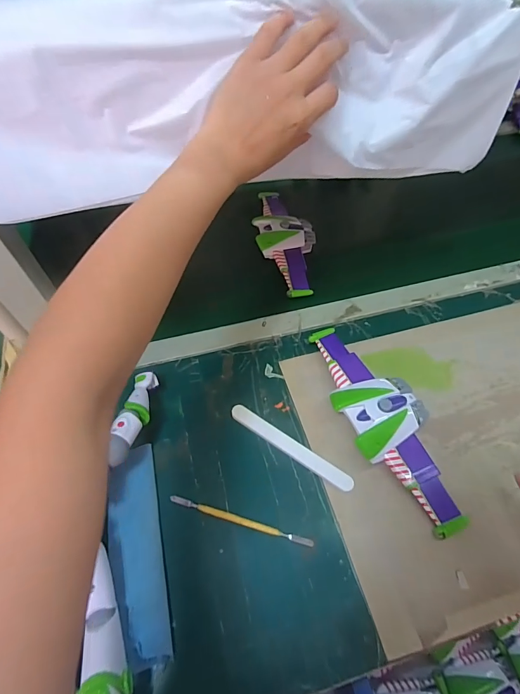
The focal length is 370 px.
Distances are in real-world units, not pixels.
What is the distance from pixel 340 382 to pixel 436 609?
259 mm

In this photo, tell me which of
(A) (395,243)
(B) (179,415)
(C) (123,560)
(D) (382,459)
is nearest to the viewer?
(C) (123,560)

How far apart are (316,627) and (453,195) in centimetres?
123.0

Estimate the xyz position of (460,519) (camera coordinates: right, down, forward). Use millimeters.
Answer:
(221, 190, 406)

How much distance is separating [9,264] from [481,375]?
1.928ft

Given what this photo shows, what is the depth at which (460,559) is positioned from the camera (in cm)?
39.2

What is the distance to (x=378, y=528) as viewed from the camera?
410 mm

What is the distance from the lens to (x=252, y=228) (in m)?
0.67

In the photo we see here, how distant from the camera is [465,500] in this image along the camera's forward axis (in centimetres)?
41.9

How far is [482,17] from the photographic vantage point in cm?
31.0

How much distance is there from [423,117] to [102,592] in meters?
0.54

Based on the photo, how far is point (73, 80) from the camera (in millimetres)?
270

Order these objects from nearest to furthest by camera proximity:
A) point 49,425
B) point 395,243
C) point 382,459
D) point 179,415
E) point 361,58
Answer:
1. point 49,425
2. point 361,58
3. point 382,459
4. point 179,415
5. point 395,243

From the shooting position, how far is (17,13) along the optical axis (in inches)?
9.82

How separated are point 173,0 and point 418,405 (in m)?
0.46

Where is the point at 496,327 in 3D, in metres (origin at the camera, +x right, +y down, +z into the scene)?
(0.354, -0.030, 0.550)

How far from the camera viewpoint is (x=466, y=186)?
1155 millimetres

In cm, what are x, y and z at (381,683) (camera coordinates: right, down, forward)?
(17.2, 47.6, 52.0)

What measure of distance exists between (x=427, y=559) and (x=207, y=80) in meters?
0.50

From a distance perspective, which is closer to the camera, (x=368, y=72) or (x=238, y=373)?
(x=368, y=72)

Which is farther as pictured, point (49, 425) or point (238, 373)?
point (238, 373)

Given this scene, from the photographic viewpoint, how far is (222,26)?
271 millimetres
